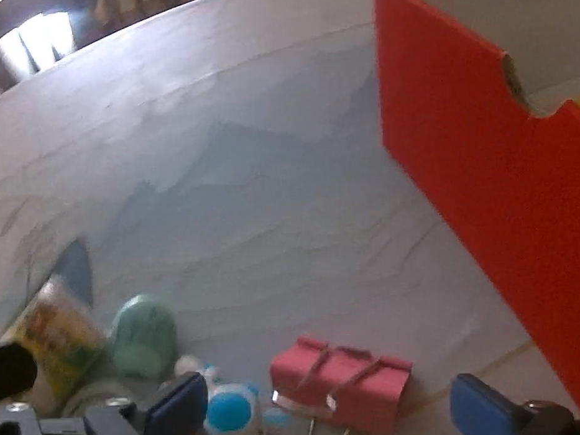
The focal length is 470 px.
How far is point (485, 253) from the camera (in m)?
0.197
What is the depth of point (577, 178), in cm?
12.0
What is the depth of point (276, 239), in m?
0.233
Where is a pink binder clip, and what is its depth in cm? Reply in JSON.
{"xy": [349, 387], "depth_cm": 16.0}
